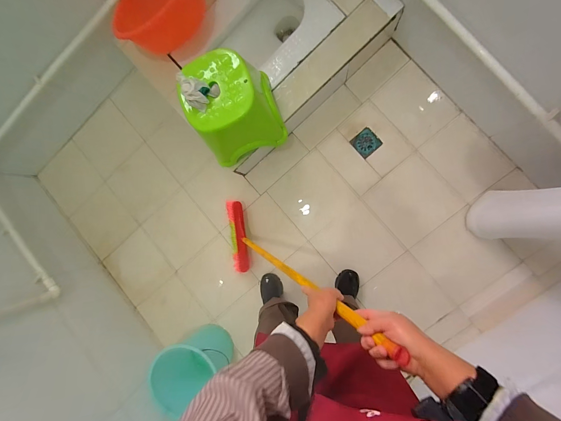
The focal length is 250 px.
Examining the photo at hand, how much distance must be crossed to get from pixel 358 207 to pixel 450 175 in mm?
409

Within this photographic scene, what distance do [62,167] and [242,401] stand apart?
163.1cm

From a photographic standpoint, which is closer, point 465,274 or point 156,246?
point 465,274

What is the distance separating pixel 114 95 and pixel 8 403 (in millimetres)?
1324

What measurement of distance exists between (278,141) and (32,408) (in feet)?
4.047

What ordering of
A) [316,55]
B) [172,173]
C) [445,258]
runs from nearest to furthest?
[316,55]
[445,258]
[172,173]

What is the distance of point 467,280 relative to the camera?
42.27 inches

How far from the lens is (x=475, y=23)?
0.800m

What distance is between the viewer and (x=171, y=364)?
1.089 meters

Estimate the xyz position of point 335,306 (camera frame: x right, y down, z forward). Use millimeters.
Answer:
(102, 179, 475)

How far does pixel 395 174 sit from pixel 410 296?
1.744 ft

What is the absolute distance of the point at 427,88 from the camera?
1.057 meters

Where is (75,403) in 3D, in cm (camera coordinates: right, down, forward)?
(-74.8, 70.2, 92.9)

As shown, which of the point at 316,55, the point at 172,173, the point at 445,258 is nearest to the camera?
the point at 316,55

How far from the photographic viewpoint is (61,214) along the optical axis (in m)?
1.367

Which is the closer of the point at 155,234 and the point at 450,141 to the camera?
the point at 450,141

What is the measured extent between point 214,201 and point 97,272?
2.898ft

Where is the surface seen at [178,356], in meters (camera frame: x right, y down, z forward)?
(-0.446, 0.642, 1.117)

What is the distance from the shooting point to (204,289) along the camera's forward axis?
126.8 cm

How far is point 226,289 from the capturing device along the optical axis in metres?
1.264

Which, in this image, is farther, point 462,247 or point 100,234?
point 100,234

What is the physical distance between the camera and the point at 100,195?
1335 millimetres

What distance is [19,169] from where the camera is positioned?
4.167 feet
